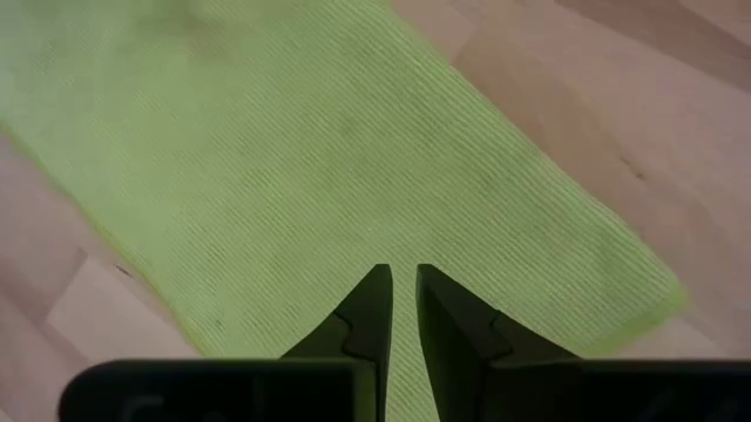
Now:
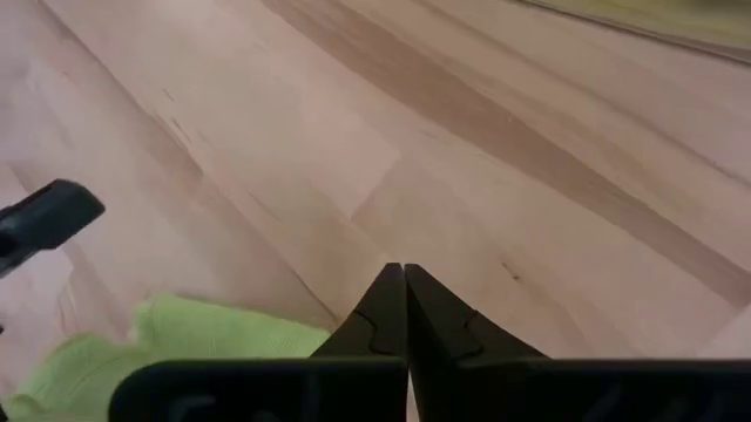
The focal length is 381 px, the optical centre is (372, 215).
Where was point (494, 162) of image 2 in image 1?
[605, 37]
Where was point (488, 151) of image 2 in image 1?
[597, 24]
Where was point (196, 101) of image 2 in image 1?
out of view
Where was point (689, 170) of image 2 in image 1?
out of view
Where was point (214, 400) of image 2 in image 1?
on the gripper
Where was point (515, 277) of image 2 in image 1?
[638, 177]
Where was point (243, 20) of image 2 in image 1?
out of view
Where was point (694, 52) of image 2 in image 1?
out of view
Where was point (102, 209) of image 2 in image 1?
moved
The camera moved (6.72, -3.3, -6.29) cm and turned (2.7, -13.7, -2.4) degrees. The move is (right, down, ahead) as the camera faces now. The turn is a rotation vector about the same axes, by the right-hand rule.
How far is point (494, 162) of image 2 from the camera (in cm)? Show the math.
In image 1: (605, 37)
Lens distortion: small
With the camera's turn undone = (605, 37) rotated by (-2.7, 13.7, 2.4) degrees = (756, 38)
Disparity in x = 756 − 494 = 262 px
Pixels from centre = 756 − 372 = 384 px
Depth = (focal length × move right − pixels from centre × move ahead) / disparity = (381 × 6.72 − 384 × (-6.29)) / 262 = (2560.32 − (-2415.36)) / 262 = 4975.68 / 262 = 19.0 cm
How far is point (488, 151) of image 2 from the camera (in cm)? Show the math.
In image 1: (597, 24)
Lens distortion: small
With the camera's turn undone = (597, 24) rotated by (-2.7, 13.7, 2.4) degrees = (745, 24)
Disparity in x = 745 − 488 = 257 px
Pixels from centre = 745 − 372 = 373 px
Depth = (focal length × move right − pixels from centre × move ahead) / disparity = (381 × 6.72 − 373 × (-6.29)) / 257 = (2560.32 − (-2346.17)) / 257 = 4906.49 / 257 = 19.1 cm
